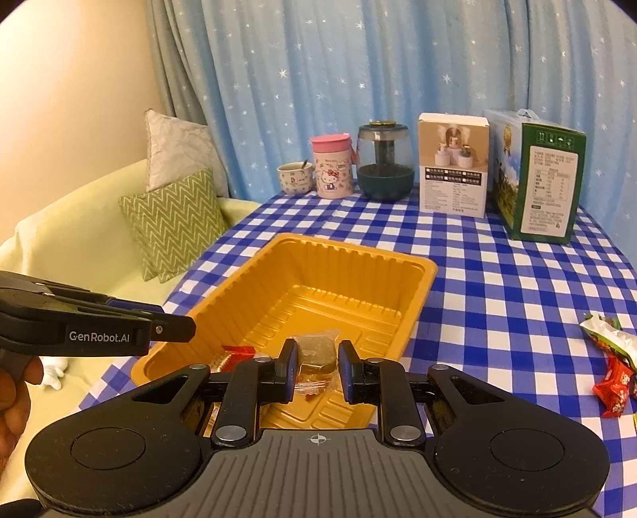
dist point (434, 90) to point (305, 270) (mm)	690
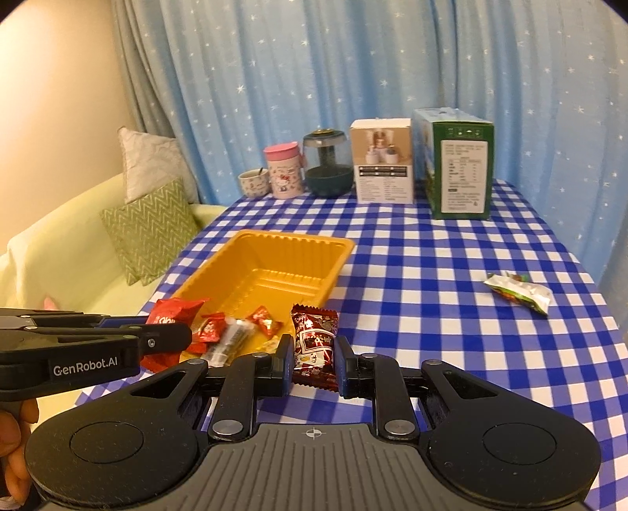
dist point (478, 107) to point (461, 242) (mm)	459
